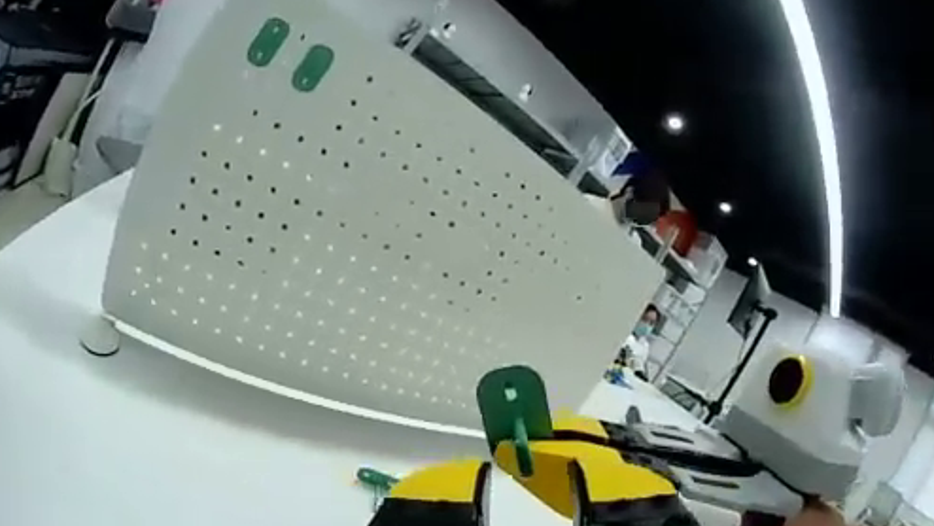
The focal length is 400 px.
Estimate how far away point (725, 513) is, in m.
0.113
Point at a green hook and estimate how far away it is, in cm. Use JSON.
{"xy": [513, 411], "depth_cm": 13.4}
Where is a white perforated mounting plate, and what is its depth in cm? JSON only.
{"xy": [362, 245], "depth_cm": 37.1}
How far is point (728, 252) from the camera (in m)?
5.351
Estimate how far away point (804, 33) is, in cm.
125.4
